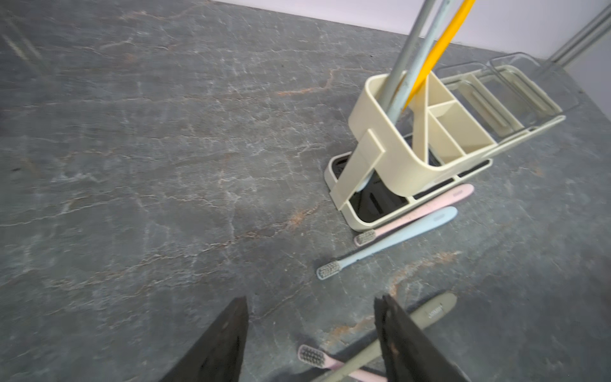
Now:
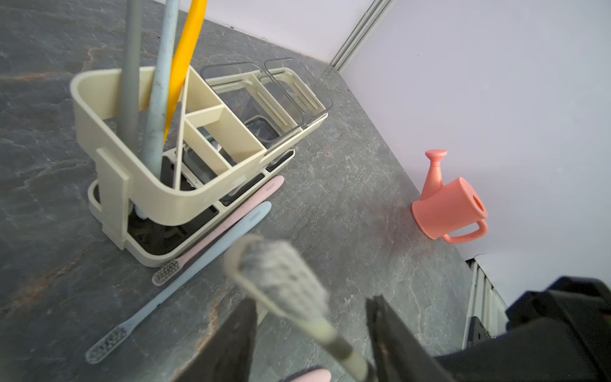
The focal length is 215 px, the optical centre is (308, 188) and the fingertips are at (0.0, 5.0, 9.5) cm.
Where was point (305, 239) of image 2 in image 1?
[493, 262]
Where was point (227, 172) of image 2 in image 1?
[462, 158]
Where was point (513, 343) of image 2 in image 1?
out of view
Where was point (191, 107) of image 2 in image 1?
[431, 101]
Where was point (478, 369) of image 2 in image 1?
out of view
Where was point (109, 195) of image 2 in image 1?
[357, 165]
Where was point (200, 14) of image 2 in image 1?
[460, 20]
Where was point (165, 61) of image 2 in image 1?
[418, 64]
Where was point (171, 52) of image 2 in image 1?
[425, 56]
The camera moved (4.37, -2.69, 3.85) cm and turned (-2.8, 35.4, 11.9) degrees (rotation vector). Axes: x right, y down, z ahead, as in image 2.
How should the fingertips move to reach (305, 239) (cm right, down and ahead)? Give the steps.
Same point in image 1: (493, 262)
Lens distortion: small
With the camera's turn undone = (493, 262) rotated by (2.8, -35.4, -11.9) degrees = (335, 216)
Disparity in x = 335 − 305 = 30 px
Pixels from centre = 335 − 308 = 27 px
Depth = (focal length × move right − pixels from centre × move ahead) / disparity = (215 × 4.37 − 27 × 3.85) / 30 = (939.55 − 103.95) / 30 = 835.6 / 30 = 27.9 cm
Right of the camera ≈ -0.3 cm
Down from the camera ≈ 6.2 cm
From the fingertips = (right, down, depth) − fingertips = (-0.3, 6.2, 27.9) − (0.0, 5.0, 9.5) = (-0.3, 1.2, 18.4) cm
If I closed now, would that point be between the fingertips? no
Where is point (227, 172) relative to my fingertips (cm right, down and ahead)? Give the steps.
Same point in image 1: (462, 158)
Lens distortion: small
With the camera's turn undone = (462, 158) rotated by (2.8, -35.4, -11.9) degrees = (302, 140)
Disparity in x = 302 − 227 = 75 px
Pixels from centre = 302 − 308 = -6 px
Depth = (focal length × move right − pixels from centre × move ahead) / disparity = (215 × 4.37 − (-6) × 3.85) / 75 = (939.55 − (-23.1)) / 75 = 962.65 / 75 = 12.8 cm
Right of the camera = (x − centre x) × depth / focal length = (227 − 308) × 12.8 / 215 = -4.8 cm
Down from the camera = (y − centre y) × depth / focal length = (172 − 188) × 12.8 / 215 = -1.0 cm
From the fingertips = (right, down, depth) − fingertips = (-4.8, -1.0, 12.8) − (0.0, 5.0, 9.5) = (-4.8, -6.0, 3.3) cm
If I closed now, would that point be between the fingertips? no
